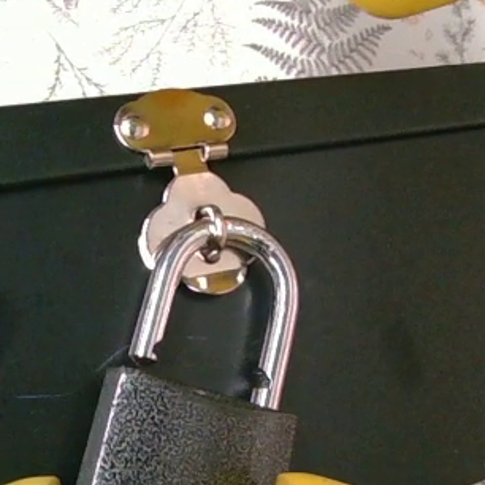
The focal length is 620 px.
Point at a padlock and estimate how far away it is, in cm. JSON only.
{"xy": [183, 460], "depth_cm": 10.0}
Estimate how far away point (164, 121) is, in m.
0.141
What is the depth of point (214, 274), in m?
0.131
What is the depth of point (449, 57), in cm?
38.4
